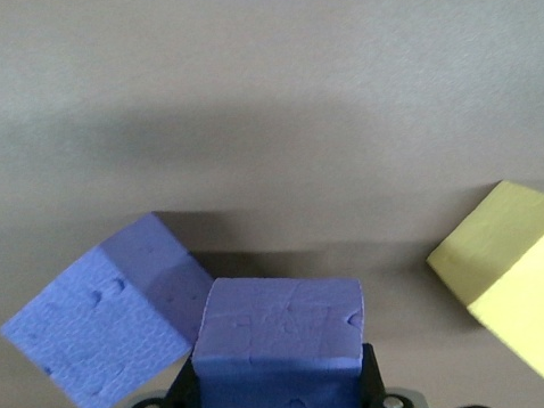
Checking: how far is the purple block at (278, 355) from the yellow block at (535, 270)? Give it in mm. roughly 108 mm
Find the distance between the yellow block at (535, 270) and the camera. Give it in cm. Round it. Approximately 17 cm.
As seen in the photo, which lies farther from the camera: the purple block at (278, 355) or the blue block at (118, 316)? I think the blue block.
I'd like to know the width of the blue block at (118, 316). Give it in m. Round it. About 0.06 m, judging by the image.
